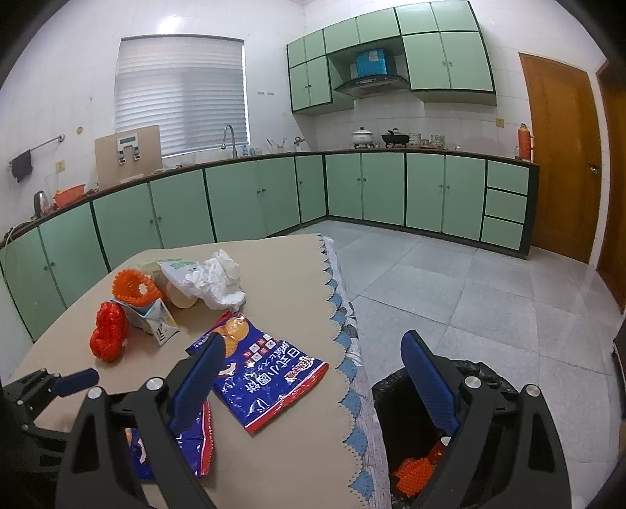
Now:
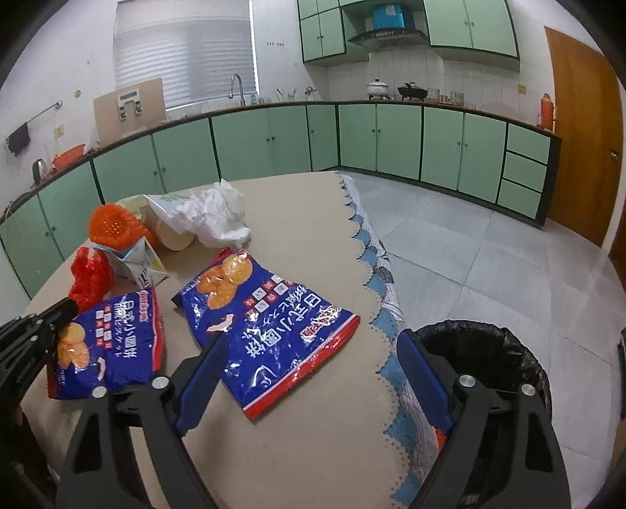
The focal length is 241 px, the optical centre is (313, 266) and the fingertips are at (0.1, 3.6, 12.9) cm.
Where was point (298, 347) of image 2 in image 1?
[283, 386]
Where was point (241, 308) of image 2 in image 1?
[241, 358]
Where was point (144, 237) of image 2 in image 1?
[159, 299]
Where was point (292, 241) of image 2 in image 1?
[279, 304]
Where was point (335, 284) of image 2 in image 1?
[311, 340]
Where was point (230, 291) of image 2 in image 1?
[232, 346]
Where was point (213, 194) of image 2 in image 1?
[214, 264]
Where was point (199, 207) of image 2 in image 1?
[205, 277]
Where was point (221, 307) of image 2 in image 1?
[226, 357]
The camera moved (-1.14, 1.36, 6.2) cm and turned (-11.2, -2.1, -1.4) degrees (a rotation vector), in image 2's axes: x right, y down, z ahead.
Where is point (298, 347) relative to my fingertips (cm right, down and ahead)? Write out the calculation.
In image 1: (283, 386)
Lens distortion: too large to triangulate
Depth ~ 13.4 cm
Right of the camera ~ -0.9 cm
Down from the camera ~ 4.7 cm
Offset = (right, down, depth) - fingertips = (-0.9, 4.7, 13.4) - (0.1, 3.6, 12.9) = (-1.0, 1.1, 0.5) cm
Between the fingers? maybe
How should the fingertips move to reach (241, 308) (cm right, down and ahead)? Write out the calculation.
In image 1: (241, 358)
Lens distortion: too large to triangulate
Depth ~ 15.6 cm
Right of the camera ~ -4.9 cm
Down from the camera ~ 2.8 cm
Offset = (right, down, depth) - fingertips = (-4.9, 2.8, 15.6) - (0.1, 3.6, 12.9) = (-5.0, -0.8, 2.7) cm
Between the fingers? no
